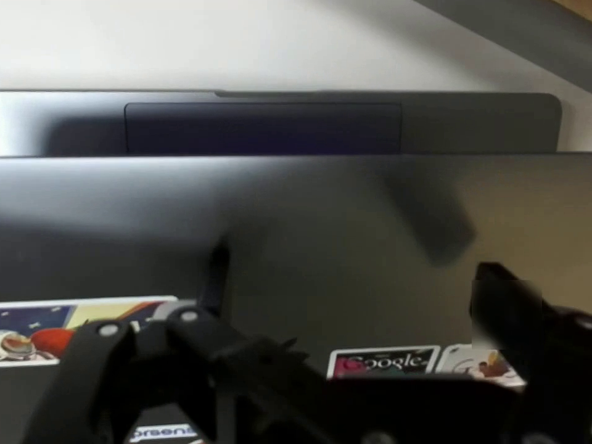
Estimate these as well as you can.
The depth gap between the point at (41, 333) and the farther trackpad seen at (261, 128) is 0.061m.
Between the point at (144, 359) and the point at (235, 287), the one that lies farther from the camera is the point at (235, 287).
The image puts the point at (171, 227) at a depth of 0.146m.
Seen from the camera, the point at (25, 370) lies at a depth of 0.170m.
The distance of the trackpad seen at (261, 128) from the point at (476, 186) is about 0.109m.
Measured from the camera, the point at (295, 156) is 0.140m away.
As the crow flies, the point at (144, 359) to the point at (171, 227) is 0.050m.
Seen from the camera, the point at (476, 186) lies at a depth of 0.153m.
